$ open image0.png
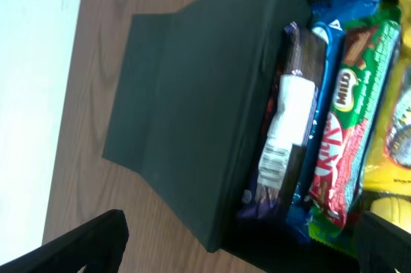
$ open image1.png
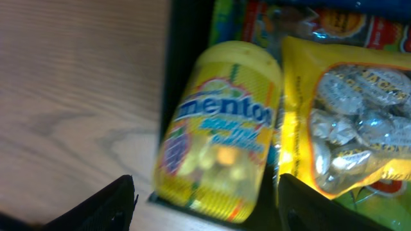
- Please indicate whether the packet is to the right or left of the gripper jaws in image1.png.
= right
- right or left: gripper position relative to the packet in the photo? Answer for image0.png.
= left
